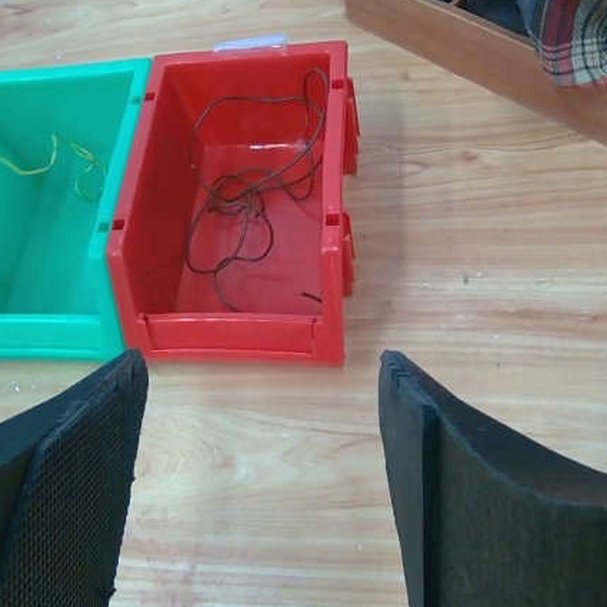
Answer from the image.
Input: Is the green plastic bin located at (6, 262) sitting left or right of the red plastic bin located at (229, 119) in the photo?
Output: left
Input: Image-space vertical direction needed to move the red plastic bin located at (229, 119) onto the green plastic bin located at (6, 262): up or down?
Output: down
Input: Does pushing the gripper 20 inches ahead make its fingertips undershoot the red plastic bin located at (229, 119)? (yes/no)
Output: no
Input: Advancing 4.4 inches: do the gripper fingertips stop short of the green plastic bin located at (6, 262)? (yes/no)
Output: yes
